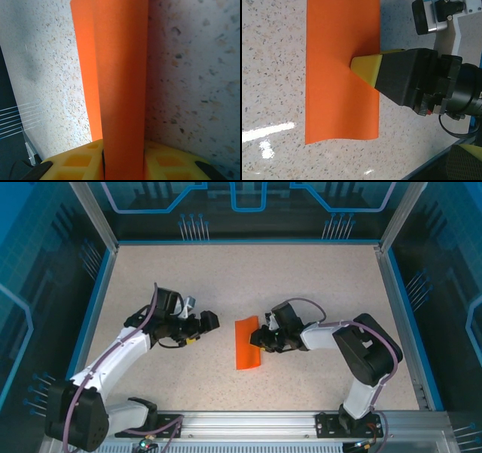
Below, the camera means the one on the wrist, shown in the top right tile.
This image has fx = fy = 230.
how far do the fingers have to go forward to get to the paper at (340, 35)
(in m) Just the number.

0.173

